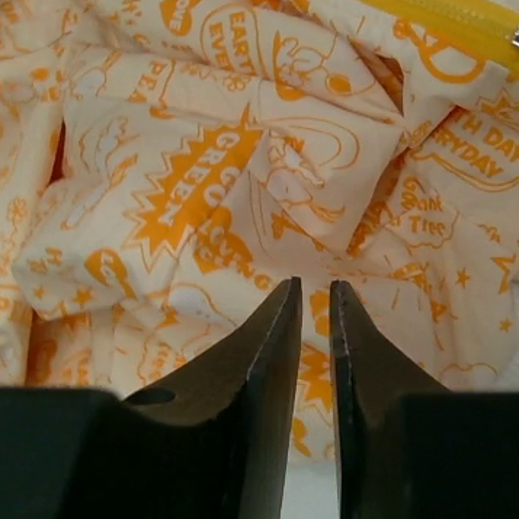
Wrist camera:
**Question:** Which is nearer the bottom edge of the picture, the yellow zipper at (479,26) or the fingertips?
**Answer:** the fingertips

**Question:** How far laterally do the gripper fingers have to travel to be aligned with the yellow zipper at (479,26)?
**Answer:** right by 5.9 cm

